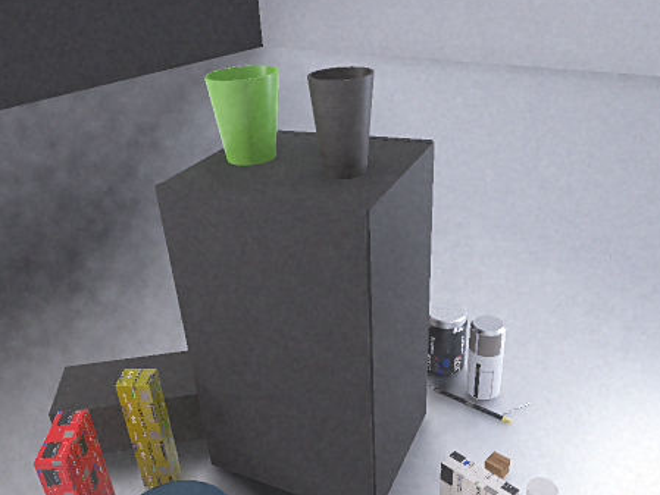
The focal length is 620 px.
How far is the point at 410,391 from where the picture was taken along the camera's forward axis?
2.848 feet

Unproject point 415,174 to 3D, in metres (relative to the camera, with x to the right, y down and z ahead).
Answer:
(0.098, -0.084, 0.730)

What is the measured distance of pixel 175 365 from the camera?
97.5cm

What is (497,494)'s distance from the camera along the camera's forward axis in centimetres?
74.3

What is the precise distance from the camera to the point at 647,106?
245.0cm

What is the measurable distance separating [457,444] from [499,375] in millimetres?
136

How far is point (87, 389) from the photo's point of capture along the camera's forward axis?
928 millimetres

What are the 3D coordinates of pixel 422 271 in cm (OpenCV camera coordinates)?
(12.2, 3.2, 82.7)

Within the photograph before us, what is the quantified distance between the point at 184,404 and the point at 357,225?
46.6 centimetres

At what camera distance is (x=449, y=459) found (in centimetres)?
79.6

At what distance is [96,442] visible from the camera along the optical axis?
787 mm

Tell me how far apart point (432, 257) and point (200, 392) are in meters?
0.765

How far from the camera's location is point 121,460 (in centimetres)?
91.5

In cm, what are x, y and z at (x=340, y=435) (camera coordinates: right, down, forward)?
(1.3, 23.3, 75.5)

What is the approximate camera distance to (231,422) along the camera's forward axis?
83.5cm
